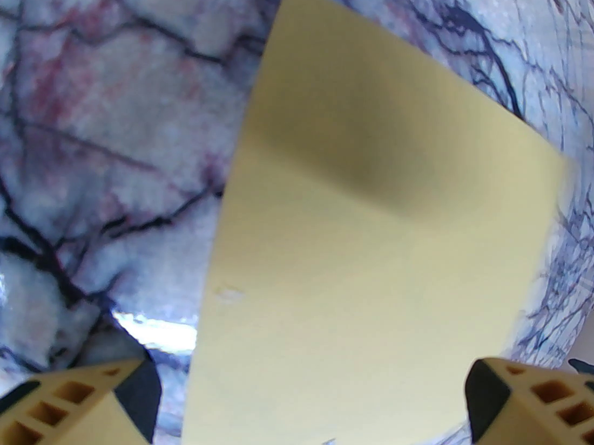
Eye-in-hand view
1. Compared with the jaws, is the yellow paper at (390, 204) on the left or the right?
right
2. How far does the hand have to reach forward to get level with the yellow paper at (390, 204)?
1.7 in
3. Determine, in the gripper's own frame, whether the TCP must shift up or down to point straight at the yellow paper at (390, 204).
up
